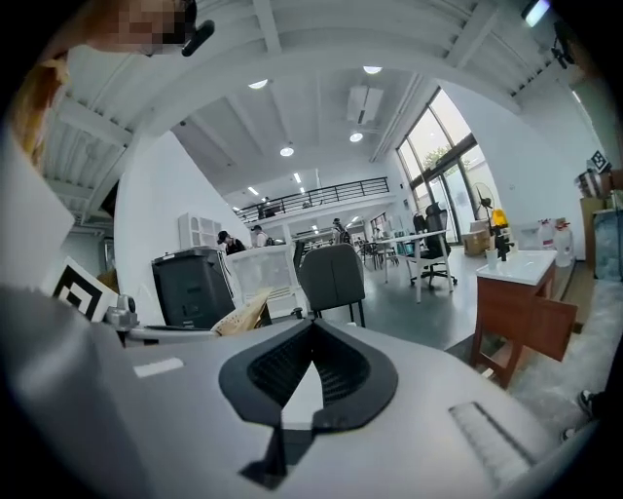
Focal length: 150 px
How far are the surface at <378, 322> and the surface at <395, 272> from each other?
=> Just about 1.90 metres.
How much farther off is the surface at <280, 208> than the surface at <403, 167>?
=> Roughly 1.76 metres farther from the camera.
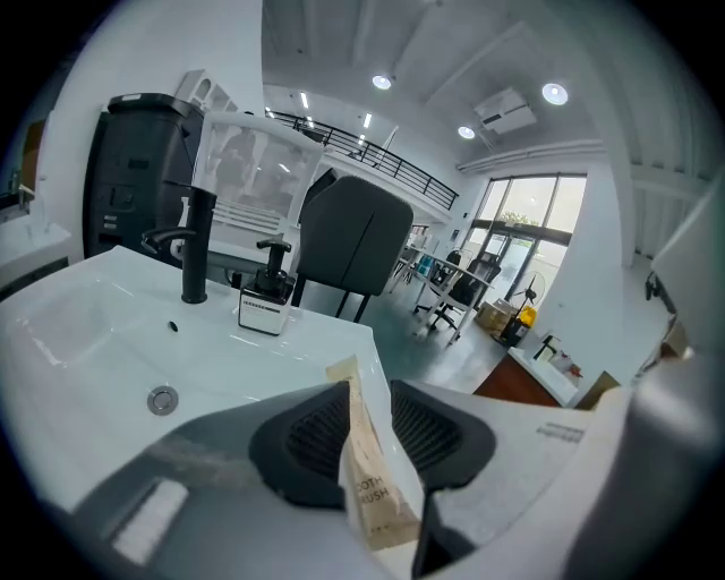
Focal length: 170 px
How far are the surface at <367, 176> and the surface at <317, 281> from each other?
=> Just about 5.47 metres.
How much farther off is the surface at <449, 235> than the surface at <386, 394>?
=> Roughly 4.95 metres farther from the camera.
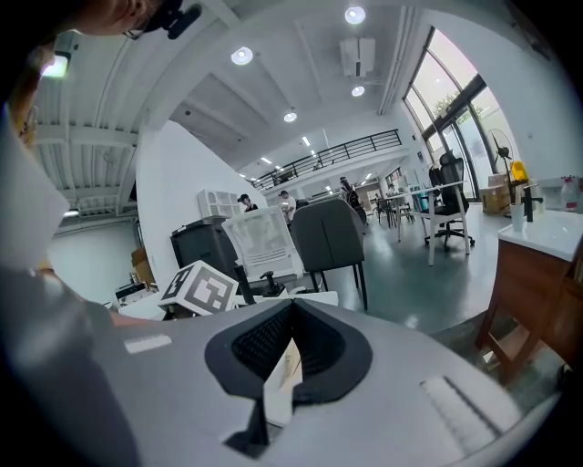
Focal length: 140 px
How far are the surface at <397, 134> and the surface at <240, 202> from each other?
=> Just about 6.42 metres.
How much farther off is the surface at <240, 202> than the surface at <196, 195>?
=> Roughly 1.02 metres farther from the camera.
